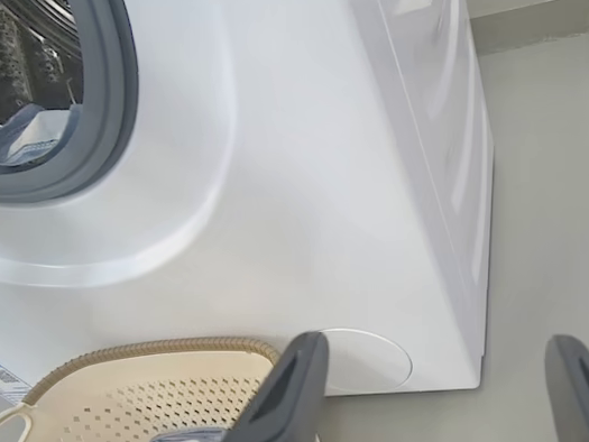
Which is further into the scene, pixel (494, 291) or pixel (217, 294)? Answer in a sentence.
Answer: Pixel (494, 291) is the more distant one.
Give me the range from the camera to pixel (487, 296). Answer in a sentence.
Answer: It's 56.2 centimetres away.
Report the depth value at pixel (370, 79). Answer in a sentence.
Answer: That's 31.2 centimetres.
Is pixel (475, 149) more in the foreground than pixel (300, 91)?
Answer: No
Could you estimate how far pixel (189, 276) is from the camera? Answer in a sentence.
Answer: It's roughly 47.6 centimetres from the lens.
How far from pixel (370, 79) is pixel (217, 294)? Answer in a sentence.
Answer: My estimate is 24.7 centimetres.
